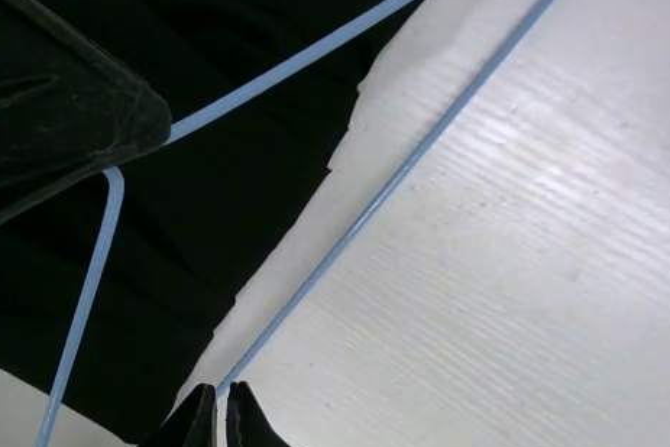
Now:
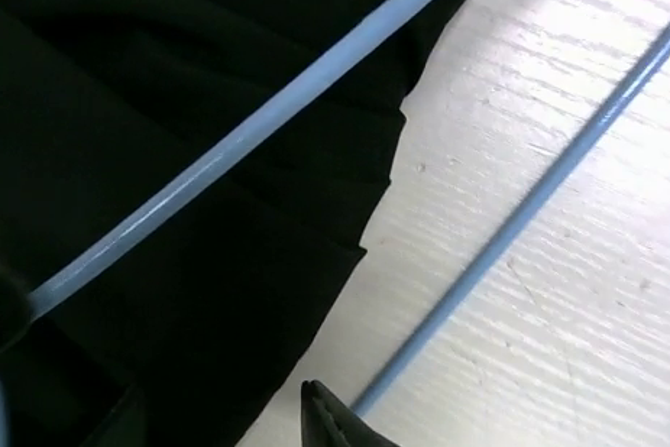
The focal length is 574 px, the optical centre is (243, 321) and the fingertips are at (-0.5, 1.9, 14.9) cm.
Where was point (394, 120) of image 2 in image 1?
[352, 92]
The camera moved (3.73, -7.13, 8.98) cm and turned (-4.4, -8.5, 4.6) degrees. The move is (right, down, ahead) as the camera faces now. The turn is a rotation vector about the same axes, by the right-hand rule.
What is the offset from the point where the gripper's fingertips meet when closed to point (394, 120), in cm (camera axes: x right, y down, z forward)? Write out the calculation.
Match in image 1: (352, 92)
Lens distortion: small
With the camera's turn undone = (352, 92) rotated by (4.4, 8.5, -4.6) degrees = (427, 17)
Disparity in y = 17 - 120 = -103 px
Pixels from centre = 17 - 321 = -304 px
Depth = (focal length · move down - pixels from centre · move ahead) / disparity = (574 · (-7.13) - (-304) · 8.98) / (-103) = (-4092.62 - (-2729.92)) / (-103) = -1362.7 / (-103) = 13.2 cm
Right of the camera = (x - centre x) · depth / focal length = (394 - 243) · 13.2 / 574 = 3.5 cm
Down from the camera = (y - centre y) · depth / focal length = (120 - 321) · 13.2 / 574 = -4.6 cm
From the fingertips = (right, down, depth) - fingertips = (3.5, -4.6, 13.2) - (-0.5, 1.9, 14.9) = (4.0, -6.5, -1.7) cm
Between the fingers? no
